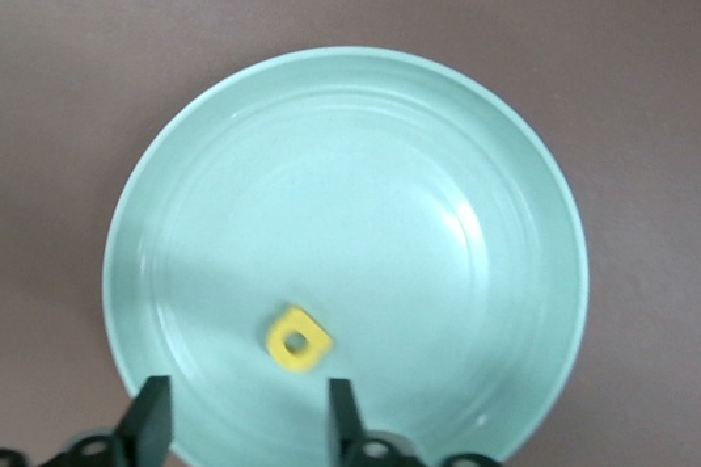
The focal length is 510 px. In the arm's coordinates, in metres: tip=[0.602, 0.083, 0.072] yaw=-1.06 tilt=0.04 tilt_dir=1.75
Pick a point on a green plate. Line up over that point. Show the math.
Green plate: at (346, 272)
Spot straight below the gripper: (264, 340)
Gap right in the picture ≈ 0.037 m
Gap up in the picture ≈ 0.031 m
Picture right, in the arm's axes = (cos(yaw), sin(yaw)) = (cos(-1.06), sin(-1.06)) = (0.489, -0.872)
Picture up, in the arm's axes = (-sin(yaw), cos(yaw)) = (0.872, 0.489)
Move = gap right · picture right + gap up · picture up = 0.037 · (0.489, -0.872) + 0.031 · (0.872, 0.489) = (0.045, -0.017) m
Goal = tip + move = (0.602, 0.083) + (0.045, -0.017) = (0.647, 0.066) m
Length of the move = √(0.045² + (-0.017)²) = 0.048 m
Lined up already (within 0.02 m)? 0.048 ≥ 0.02, so no
